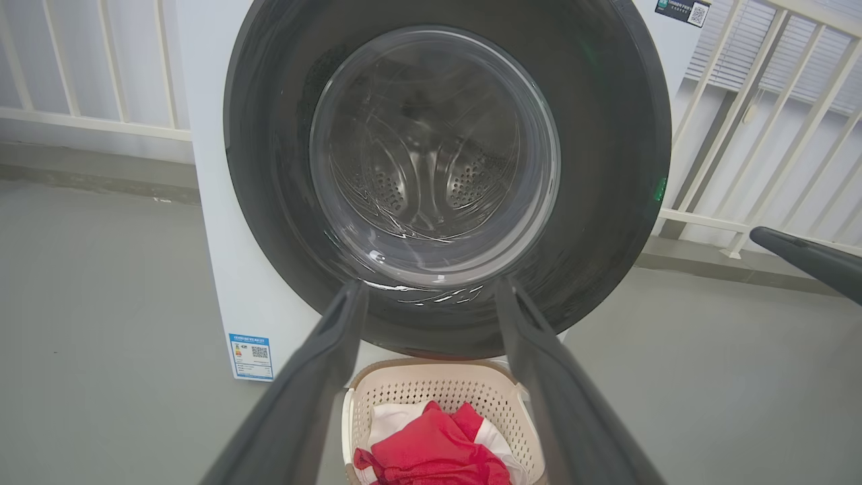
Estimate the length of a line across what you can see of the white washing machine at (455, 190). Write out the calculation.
Actual size ≈ 54.3 cm
Edge pixels: (200, 190), (662, 190)
Size in the image = 662 − 200 = 462 px
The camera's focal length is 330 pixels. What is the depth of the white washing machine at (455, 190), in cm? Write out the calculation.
Depth = focal length × actual size ÷ size in the image = 330 × 54.3 ÷ 462 = 38.8 cm
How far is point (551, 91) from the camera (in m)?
0.343
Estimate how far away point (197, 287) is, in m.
0.833
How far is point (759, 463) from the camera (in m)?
0.606
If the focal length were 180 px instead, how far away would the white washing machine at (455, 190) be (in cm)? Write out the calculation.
Depth = focal length × actual size ÷ size in the image = 180 × 54.3 ÷ 462 = 21.2 cm
